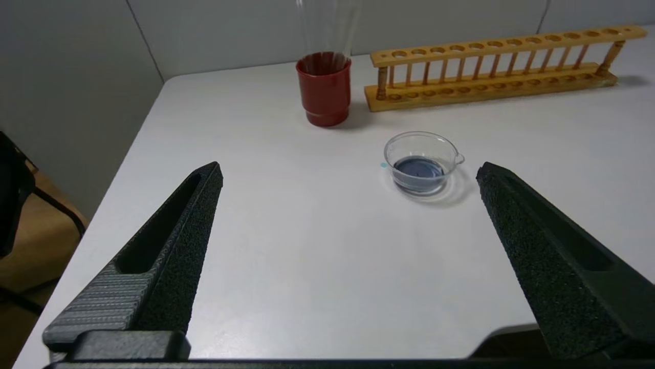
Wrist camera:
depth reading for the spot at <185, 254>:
9 cm.
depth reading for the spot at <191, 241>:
9 cm.
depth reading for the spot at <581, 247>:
8 cm.
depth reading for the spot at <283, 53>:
69 cm.
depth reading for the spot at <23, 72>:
69 cm.
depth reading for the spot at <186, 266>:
9 cm.
